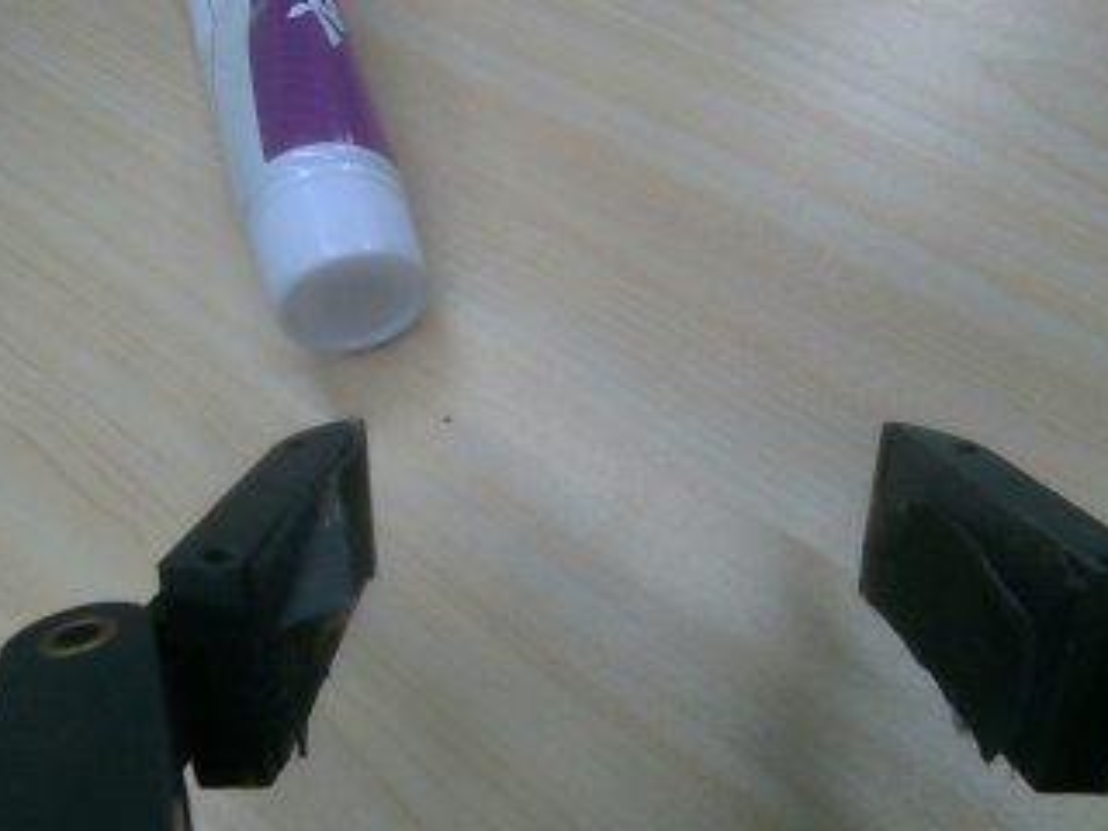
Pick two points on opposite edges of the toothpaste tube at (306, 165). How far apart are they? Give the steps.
Real span: about 2.6 cm
Opposite edges: (237, 186), (386, 142)
Span in pixels = sqrt((386 - 237)^2 + (186 - 142)^2) = 155 px
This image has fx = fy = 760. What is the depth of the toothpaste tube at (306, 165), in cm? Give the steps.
Distance from the camera = focal length * real span / span in pixels = 760 * 2.6 / 155 = 12.7 cm
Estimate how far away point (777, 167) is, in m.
0.16
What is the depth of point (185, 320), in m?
0.15
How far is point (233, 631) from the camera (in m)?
0.06
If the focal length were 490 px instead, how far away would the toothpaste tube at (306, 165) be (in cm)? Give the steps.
Distance from the camera = focal length * real span / span in pixels = 490 * 2.6 / 155 = 8.2 cm
